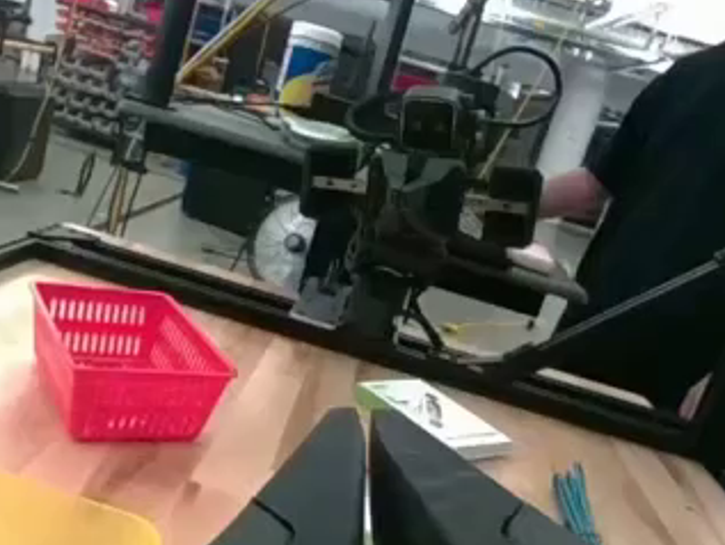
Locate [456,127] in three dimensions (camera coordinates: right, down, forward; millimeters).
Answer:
(71, -112, 592)

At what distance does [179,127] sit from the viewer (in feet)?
3.781

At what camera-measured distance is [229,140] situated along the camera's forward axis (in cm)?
113.8

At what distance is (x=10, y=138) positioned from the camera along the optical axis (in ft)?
11.877

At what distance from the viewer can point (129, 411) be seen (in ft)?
1.460

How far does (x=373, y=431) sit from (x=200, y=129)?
111.0 centimetres

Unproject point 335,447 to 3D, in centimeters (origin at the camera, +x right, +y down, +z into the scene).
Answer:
(-0.3, 2.1, 8.9)

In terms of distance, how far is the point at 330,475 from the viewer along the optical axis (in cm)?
8.0

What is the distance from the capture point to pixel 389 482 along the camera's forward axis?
86mm

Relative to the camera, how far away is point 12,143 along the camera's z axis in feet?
11.902

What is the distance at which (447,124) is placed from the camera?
0.598 meters

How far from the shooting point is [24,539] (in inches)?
11.90

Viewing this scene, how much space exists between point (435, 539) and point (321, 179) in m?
0.579

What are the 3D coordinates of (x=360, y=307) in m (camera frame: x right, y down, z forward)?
(-0.004, 0.035, 0.721)
